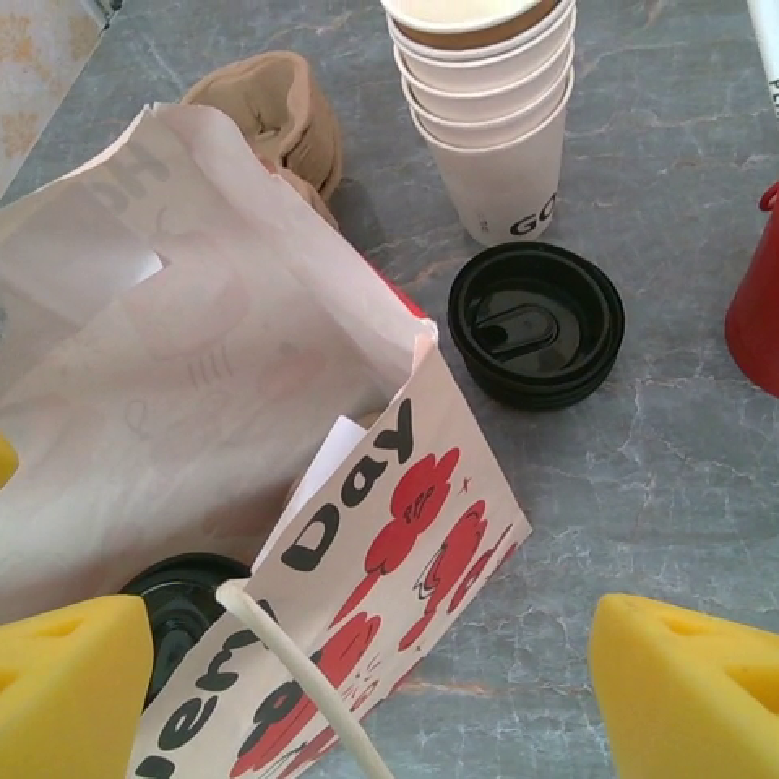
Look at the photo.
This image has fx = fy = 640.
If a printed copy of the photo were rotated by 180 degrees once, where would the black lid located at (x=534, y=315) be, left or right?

Left.

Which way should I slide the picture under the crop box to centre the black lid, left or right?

Left.

